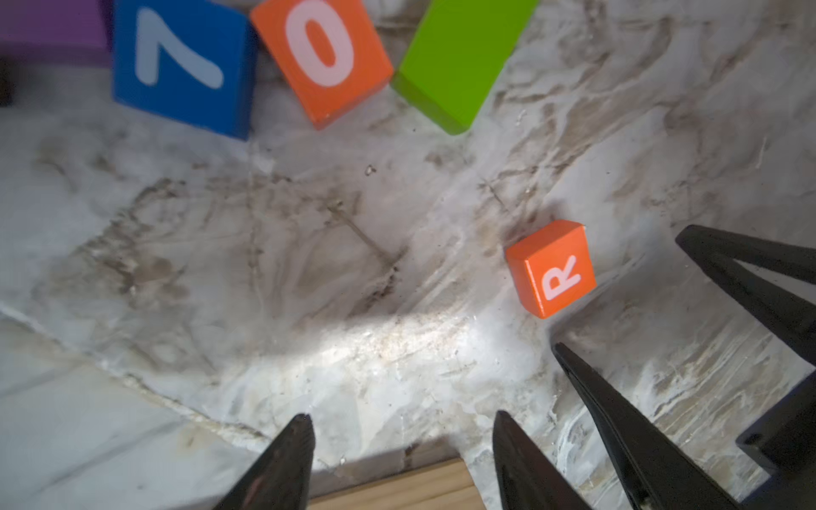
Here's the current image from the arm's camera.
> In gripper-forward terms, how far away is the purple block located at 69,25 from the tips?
2.3 centimeters.
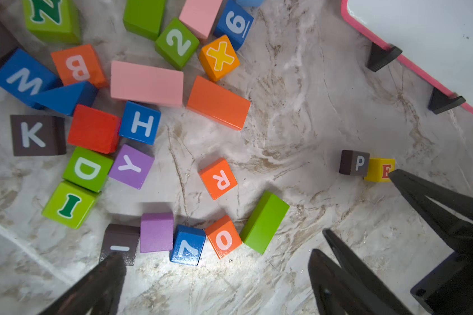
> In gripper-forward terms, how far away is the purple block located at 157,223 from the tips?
6.7 centimeters.
